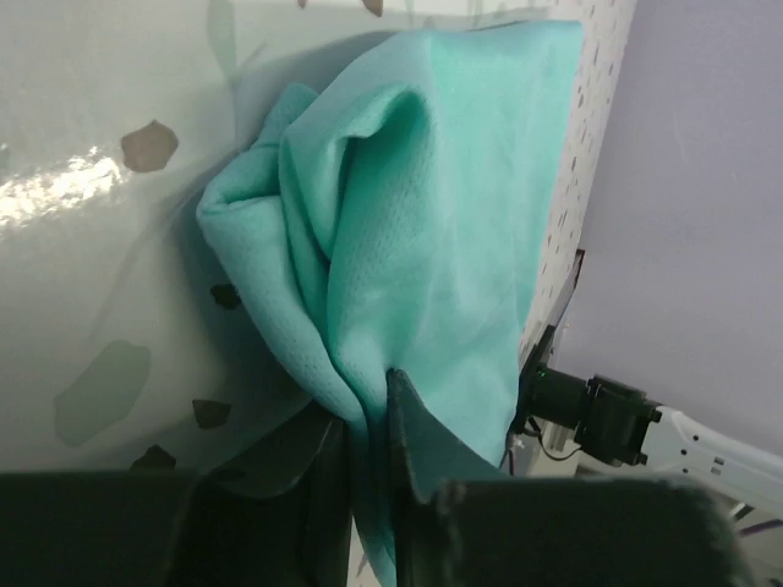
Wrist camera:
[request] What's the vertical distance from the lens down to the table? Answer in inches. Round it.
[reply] 3 inches.
